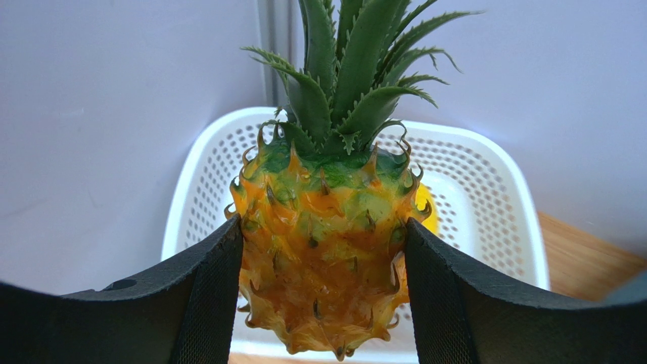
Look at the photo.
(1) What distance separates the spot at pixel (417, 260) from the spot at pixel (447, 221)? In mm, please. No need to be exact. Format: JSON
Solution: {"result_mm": 321}
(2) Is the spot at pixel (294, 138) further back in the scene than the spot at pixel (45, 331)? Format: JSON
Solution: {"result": true}
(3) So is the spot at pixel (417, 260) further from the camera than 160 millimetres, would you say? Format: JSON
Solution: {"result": false}
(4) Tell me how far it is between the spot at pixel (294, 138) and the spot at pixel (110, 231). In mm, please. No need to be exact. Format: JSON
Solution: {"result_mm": 284}
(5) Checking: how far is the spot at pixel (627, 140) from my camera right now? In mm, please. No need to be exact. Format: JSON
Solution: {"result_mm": 328}
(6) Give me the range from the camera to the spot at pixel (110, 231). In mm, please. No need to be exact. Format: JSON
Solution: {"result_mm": 318}
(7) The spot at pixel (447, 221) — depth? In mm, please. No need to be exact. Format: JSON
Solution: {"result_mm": 421}
